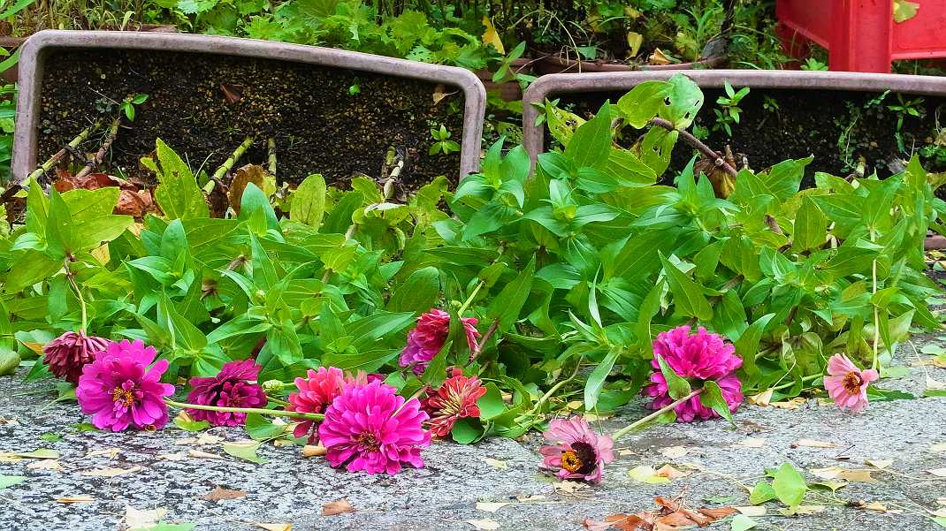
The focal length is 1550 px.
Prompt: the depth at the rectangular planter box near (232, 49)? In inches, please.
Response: Approx. 84.9 inches

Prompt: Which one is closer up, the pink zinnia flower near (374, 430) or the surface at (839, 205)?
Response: The pink zinnia flower near (374, 430)

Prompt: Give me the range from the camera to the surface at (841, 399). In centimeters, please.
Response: Approx. 143.1 centimeters

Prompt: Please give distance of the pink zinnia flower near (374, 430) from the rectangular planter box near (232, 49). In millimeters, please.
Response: Approx. 1009 millimeters

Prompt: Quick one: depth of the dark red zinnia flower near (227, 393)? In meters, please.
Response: Approx. 1.374 meters

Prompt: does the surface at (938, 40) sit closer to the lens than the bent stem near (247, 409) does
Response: No

